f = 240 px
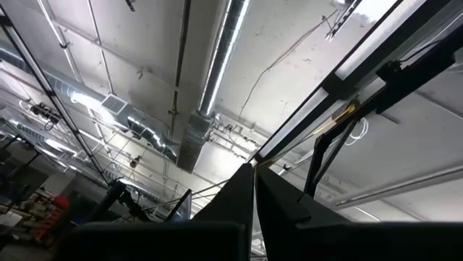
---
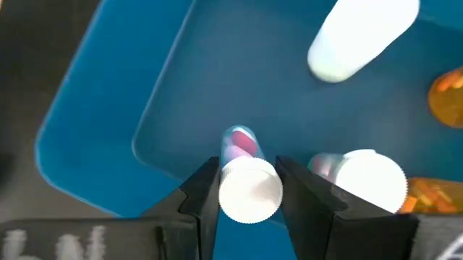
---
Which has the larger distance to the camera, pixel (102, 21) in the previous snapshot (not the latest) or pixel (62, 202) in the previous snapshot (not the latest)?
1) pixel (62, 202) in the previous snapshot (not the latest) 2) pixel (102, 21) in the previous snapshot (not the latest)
1
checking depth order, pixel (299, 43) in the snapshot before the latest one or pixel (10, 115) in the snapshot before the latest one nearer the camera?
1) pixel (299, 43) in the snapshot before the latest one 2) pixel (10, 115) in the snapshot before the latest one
1
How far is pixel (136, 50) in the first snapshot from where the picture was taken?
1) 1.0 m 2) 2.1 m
2
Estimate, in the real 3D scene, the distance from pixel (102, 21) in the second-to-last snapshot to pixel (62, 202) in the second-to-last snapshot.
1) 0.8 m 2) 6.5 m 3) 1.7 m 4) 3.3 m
4
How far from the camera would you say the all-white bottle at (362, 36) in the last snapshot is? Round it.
0.1 m
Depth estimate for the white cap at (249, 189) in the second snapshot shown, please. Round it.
0.1 m
